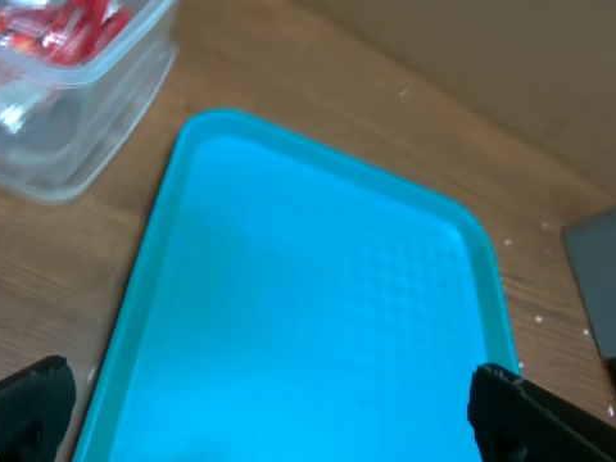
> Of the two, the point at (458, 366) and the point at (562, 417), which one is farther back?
the point at (458, 366)
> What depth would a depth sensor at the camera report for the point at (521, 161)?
22 in
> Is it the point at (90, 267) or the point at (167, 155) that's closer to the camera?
the point at (90, 267)
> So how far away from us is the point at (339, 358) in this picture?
11 in
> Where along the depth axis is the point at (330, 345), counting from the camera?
11 in
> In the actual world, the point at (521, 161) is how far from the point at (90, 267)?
21 in
